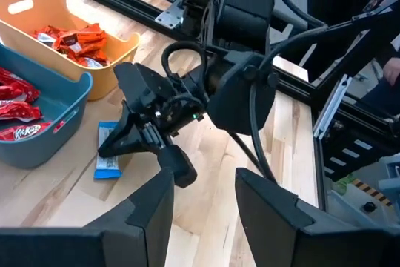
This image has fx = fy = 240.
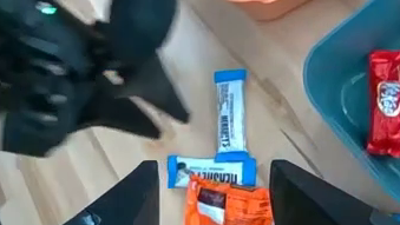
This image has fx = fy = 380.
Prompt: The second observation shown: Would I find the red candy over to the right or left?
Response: Right

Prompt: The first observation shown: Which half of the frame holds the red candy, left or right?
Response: Left

